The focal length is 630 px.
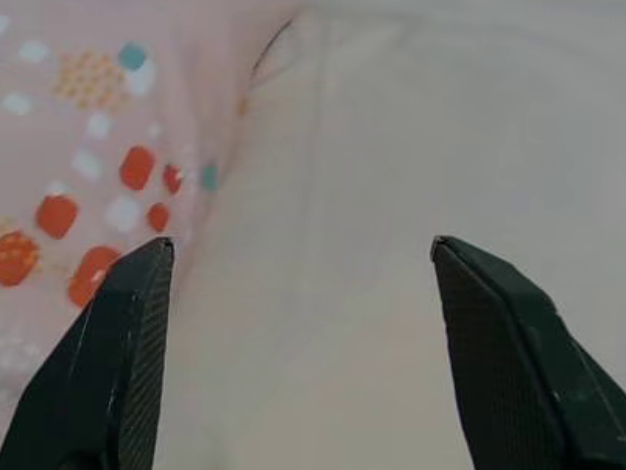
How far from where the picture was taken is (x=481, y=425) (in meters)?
0.10

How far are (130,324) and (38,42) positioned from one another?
41.8 cm

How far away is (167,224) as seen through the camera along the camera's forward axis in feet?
1.47

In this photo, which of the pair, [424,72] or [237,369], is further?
[424,72]

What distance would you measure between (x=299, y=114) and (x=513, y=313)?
0.52m

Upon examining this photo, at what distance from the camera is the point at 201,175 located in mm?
495

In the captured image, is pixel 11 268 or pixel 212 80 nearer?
pixel 11 268

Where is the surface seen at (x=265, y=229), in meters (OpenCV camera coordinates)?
(-0.038, -0.005, 0.499)

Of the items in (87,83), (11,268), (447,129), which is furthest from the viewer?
(447,129)

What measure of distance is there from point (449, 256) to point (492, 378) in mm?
24

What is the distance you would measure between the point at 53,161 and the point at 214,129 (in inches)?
6.16

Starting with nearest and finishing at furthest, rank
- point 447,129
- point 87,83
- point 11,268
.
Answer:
point 11,268 → point 87,83 → point 447,129

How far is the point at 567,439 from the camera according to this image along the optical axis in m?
0.07

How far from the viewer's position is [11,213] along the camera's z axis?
0.36 meters

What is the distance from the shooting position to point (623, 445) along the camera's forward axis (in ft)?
0.24

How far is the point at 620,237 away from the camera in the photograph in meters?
0.47

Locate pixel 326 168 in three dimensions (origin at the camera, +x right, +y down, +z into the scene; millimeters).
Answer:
(10, -56, 536)

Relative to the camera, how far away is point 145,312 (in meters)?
0.08

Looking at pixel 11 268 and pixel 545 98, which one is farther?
pixel 545 98

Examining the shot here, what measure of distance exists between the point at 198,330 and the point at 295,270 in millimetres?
83

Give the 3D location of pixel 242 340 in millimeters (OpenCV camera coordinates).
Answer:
(-49, 71, 435)

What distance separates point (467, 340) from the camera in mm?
101

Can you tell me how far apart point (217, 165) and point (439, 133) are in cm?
19.2
